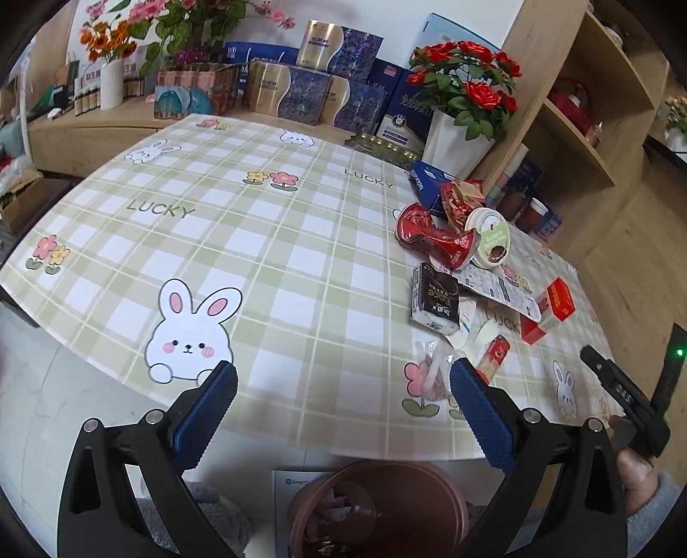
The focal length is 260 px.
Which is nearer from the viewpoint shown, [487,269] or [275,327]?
[275,327]

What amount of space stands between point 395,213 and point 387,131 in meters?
0.528

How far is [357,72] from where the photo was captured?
1.849 ft

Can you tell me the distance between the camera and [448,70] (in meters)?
0.409

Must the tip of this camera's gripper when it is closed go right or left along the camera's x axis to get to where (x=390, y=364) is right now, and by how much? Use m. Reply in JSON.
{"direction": "right", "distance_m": 0.042}

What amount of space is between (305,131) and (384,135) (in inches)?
11.22

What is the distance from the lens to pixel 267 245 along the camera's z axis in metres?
0.260

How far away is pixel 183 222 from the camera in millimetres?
243

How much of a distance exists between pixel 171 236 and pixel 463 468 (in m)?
0.916

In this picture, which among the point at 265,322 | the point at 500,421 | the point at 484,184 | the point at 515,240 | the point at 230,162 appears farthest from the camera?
the point at 484,184

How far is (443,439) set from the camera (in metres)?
0.183

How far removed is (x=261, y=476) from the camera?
0.478 m

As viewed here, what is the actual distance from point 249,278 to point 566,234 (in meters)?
0.979

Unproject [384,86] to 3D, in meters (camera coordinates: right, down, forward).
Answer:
(0.130, -0.603, 0.627)

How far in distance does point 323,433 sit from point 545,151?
1168mm

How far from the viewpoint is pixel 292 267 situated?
0.252 metres

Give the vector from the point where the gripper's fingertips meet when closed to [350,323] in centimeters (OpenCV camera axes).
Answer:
(0.8, -0.1, 10.1)

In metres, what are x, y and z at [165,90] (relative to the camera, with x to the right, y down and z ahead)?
(-0.455, -0.503, 0.425)

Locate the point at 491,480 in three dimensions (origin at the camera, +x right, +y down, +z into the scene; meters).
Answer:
(0.500, 0.653, 0.591)

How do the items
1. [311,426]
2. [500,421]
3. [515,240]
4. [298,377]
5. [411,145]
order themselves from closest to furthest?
[500,421]
[311,426]
[298,377]
[515,240]
[411,145]

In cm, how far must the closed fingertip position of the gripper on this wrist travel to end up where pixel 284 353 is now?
7.9

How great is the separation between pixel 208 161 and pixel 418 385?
0.404 m

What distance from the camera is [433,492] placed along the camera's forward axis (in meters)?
0.303

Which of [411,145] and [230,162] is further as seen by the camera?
[411,145]

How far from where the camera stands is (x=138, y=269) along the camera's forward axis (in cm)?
19.0

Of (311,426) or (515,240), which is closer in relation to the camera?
(311,426)

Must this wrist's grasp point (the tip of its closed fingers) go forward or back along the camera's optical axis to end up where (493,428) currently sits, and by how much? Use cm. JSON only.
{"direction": "back", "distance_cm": 6.5}
